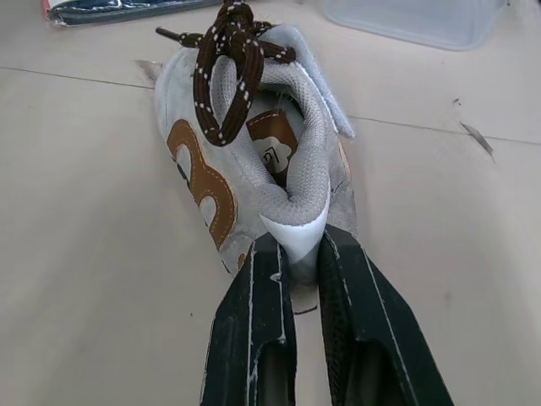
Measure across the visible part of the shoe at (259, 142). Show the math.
Real span ≈ 7.0 cm
Opposite edges: (186, 179), (337, 105)
Span in the image = √((337 − 186)² + (179 − 105)²) = 168 px
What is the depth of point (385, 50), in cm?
23.5
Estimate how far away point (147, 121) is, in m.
0.185
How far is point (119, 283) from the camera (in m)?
0.132
